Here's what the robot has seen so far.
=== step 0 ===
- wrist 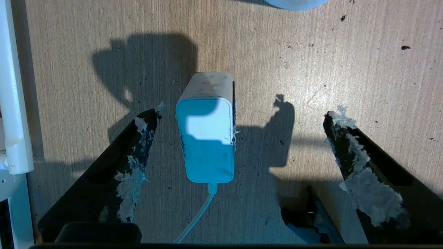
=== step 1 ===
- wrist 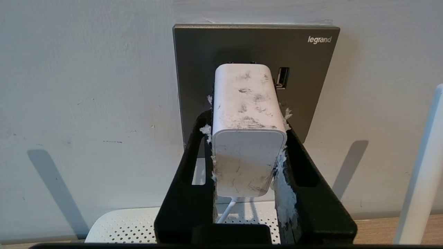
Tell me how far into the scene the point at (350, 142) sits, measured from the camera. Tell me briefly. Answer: Depth: 16.5 cm.
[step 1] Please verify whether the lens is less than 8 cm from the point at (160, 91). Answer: no
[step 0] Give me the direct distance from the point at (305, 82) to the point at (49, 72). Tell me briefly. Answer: Roughly 19.0 cm in a straight line.
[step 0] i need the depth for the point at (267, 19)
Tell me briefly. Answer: Depth: 15.2 cm.
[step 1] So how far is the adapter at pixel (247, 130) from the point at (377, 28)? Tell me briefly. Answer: Roughly 9.7 cm in a straight line.
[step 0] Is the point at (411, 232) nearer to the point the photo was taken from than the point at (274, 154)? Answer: yes
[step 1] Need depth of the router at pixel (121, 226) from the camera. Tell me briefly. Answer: Depth: 18.2 cm.
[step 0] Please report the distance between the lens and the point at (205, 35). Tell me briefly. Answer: Roughly 15.6 cm.
